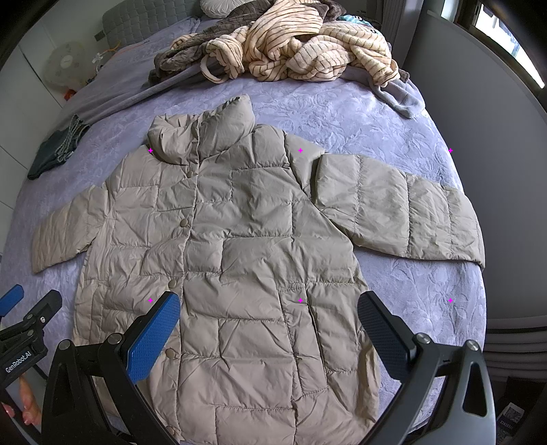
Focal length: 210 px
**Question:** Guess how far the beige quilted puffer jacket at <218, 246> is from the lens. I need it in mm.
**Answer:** 285 millimeters or so.

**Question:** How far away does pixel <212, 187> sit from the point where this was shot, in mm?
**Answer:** 341 millimeters.

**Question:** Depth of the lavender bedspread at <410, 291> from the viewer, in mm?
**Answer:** The camera is 253 millimeters from the lavender bedspread at <410, 291>.

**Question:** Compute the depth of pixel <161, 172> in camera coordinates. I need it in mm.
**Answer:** I'd estimate 360 millimeters.

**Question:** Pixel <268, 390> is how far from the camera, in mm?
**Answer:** Somewhere near 210 millimeters.

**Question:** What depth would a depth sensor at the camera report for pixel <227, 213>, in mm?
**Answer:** 314 millimeters.

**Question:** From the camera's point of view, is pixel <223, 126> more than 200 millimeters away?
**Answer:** Yep

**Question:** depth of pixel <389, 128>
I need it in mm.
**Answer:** 370 millimeters or so.

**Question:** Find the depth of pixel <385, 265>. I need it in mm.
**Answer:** It's about 275 millimeters away.

